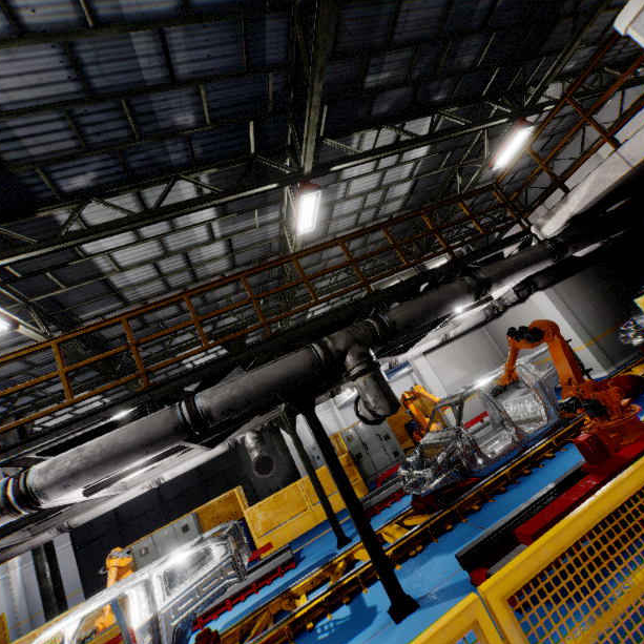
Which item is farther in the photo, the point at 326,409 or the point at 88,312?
the point at 326,409

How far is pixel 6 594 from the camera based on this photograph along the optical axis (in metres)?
21.3

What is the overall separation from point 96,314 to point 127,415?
7971mm

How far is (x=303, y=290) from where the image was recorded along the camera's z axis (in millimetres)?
17240

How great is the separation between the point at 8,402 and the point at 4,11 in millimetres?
13894

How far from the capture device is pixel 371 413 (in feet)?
16.4

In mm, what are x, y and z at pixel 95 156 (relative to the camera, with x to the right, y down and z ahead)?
(-4508, -3295, 6708)

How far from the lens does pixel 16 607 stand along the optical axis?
2101cm

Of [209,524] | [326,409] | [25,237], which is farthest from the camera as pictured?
[326,409]

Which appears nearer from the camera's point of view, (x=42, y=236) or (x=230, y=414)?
(x=230, y=414)

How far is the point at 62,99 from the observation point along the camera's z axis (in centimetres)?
567

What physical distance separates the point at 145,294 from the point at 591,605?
40.5 feet

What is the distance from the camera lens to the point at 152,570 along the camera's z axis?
5.18 m

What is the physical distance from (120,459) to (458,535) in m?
5.30

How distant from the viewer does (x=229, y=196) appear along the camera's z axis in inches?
304

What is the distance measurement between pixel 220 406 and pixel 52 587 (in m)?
11.5

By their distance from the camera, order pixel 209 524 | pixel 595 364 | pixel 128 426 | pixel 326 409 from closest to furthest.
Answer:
pixel 128 426
pixel 595 364
pixel 209 524
pixel 326 409

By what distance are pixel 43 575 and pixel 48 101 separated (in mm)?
13166

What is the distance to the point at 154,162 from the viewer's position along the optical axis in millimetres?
7422

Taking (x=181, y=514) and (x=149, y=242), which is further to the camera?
(x=181, y=514)

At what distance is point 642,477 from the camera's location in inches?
71.2

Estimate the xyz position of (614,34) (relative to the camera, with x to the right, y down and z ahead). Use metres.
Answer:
(4.31, -4.25, 5.05)

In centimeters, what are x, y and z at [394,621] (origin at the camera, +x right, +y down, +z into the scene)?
(92, 382, 423)
